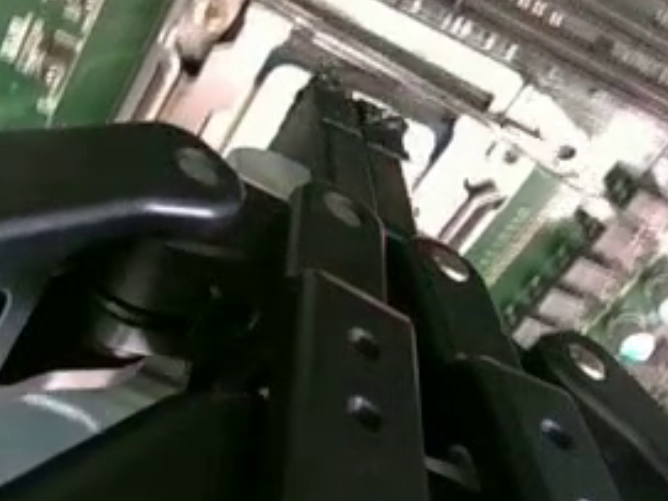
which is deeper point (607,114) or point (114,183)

point (607,114)

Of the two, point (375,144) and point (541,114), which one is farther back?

point (541,114)

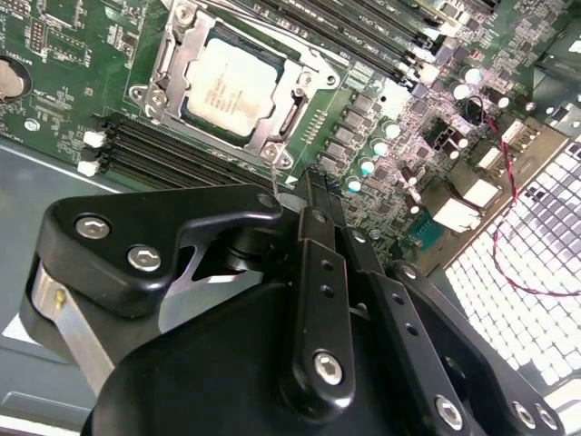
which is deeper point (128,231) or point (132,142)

point (132,142)

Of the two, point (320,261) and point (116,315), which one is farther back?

point (320,261)

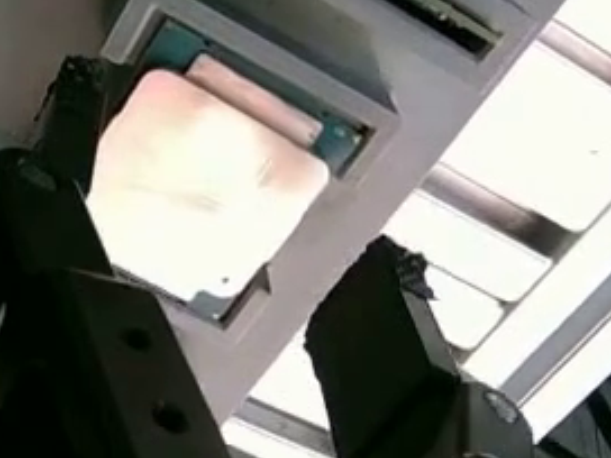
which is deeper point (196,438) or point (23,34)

point (23,34)

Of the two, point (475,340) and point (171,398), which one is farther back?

point (475,340)

